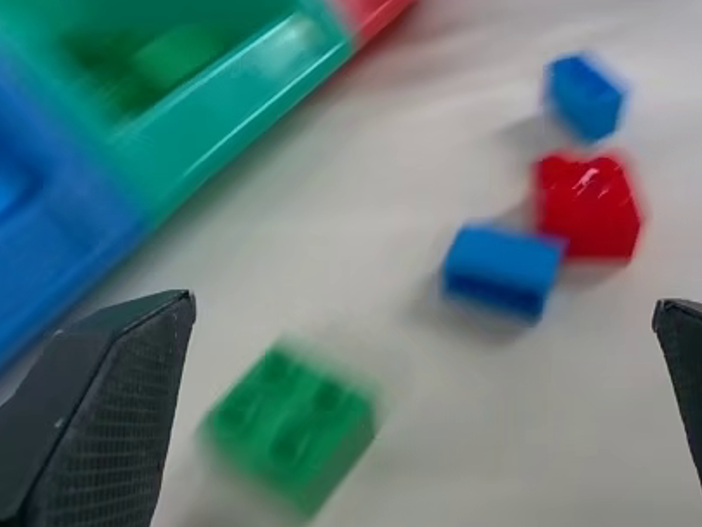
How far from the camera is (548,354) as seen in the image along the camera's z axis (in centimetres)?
18.6

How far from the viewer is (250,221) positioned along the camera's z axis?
0.789 ft

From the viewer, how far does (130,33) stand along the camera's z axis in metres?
0.321

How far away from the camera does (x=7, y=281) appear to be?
0.598 feet

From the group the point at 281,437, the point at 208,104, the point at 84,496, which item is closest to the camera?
the point at 84,496

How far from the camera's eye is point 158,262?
0.231 m

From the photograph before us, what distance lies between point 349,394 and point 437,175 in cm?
10.5

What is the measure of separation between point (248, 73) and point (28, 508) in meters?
0.211

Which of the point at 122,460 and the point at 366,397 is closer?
the point at 122,460

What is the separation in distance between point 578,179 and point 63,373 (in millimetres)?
179

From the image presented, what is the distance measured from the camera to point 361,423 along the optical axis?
168 millimetres

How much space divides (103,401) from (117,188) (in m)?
0.145

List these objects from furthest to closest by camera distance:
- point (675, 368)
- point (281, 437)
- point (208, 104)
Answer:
1. point (208, 104)
2. point (281, 437)
3. point (675, 368)

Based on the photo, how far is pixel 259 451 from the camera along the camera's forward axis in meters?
0.162

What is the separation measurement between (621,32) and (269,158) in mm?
174

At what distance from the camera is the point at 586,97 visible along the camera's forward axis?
0.831ft

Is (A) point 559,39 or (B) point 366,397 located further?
(A) point 559,39

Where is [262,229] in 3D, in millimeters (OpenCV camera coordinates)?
(-30, -12, 236)

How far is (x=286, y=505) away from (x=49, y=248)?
95mm

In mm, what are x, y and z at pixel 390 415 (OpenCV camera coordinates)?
(10, 40, 178)

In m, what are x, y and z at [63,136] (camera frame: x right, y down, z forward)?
(-0.081, -0.036, 0.195)

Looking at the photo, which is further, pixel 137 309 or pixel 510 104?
pixel 510 104

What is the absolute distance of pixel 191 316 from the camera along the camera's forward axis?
0.103 meters
